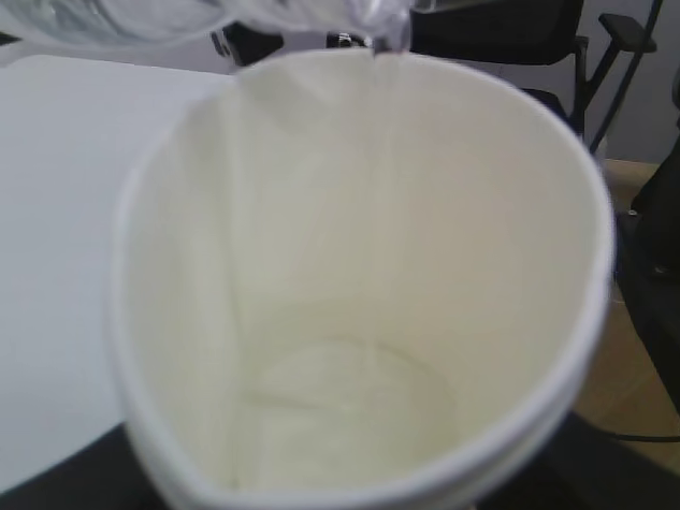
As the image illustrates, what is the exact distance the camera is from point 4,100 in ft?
1.94

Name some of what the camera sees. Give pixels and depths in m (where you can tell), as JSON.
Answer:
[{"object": "black office chair", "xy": [627, 33], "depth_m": 1.214}, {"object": "bottle", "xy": [212, 13]}]

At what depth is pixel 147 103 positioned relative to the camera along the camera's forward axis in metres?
0.60

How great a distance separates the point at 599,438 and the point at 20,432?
1.014 feet

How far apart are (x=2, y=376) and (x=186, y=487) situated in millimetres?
307

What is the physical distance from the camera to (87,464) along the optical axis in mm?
72

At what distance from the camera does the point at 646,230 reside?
0.42 metres

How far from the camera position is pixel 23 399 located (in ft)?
1.01

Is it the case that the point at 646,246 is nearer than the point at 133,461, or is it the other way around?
the point at 133,461

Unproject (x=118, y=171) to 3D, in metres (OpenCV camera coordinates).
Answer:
(-0.206, -0.078, 0.493)

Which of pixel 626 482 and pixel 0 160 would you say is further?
pixel 0 160

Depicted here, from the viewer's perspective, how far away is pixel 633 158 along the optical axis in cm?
188.2

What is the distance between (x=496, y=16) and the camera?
1.39m

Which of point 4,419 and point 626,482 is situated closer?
point 626,482

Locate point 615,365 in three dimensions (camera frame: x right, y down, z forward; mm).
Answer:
(631, 253, 1232)

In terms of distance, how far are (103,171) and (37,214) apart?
7.5 centimetres

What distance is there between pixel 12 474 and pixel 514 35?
148.0cm

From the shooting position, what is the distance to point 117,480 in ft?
0.22
